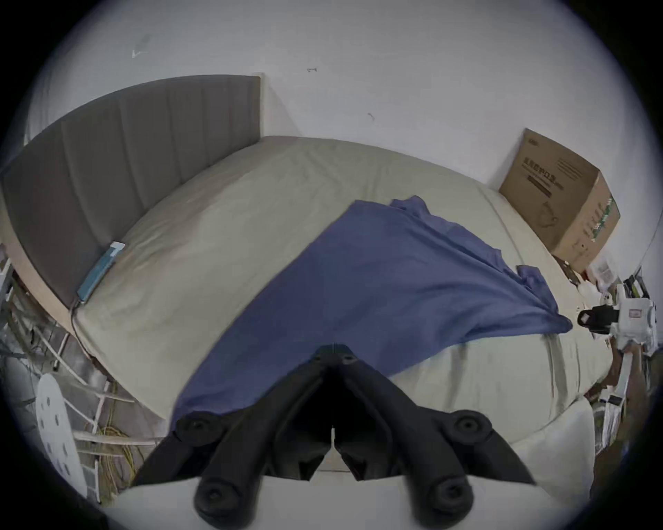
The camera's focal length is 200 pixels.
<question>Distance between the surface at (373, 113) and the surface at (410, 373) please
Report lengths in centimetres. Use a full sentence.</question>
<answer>The direct distance between the surface at (373, 113) and the surface at (410, 373) works out to 110.6 centimeters.</answer>
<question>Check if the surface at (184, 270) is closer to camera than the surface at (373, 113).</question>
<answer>yes</answer>
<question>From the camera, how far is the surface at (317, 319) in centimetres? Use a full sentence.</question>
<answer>The camera's distance to the surface at (317, 319) comes out to 23.6 centimeters.</answer>
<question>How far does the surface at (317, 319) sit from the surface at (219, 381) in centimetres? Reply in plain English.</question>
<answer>Straight-line distance, the surface at (219, 381) to the surface at (317, 319): 13.8 centimeters.</answer>
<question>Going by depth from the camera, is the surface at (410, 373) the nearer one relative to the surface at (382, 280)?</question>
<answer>yes</answer>
